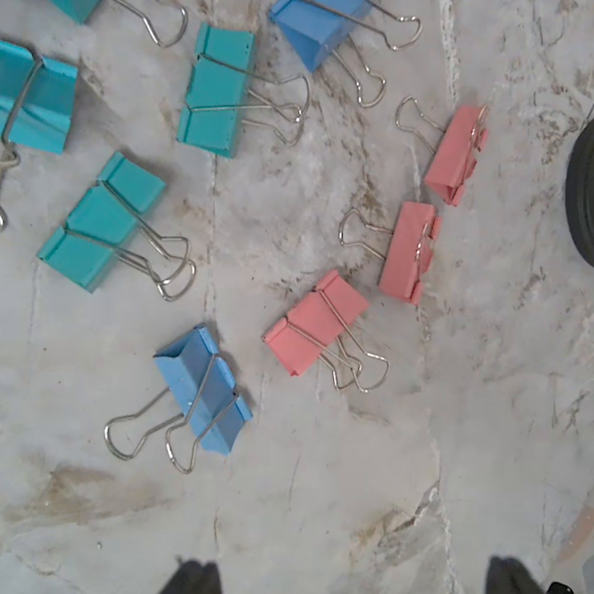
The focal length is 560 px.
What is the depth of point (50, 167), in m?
0.227
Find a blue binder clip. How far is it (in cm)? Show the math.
Position in the image: (318, 11)
Edges: (309, 69), (378, 3)
Apparent span = √((378 - 309)² + (69 - 3)²) = 95 px
Physical span ≈ 4.9 cm
Depth = focal length × physical span / apparent span = 560 × 4.9 / 95 = 28.9 cm
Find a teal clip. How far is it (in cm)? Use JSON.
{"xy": [219, 97], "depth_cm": 24.6}
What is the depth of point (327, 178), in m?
0.293
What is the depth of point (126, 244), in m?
0.244
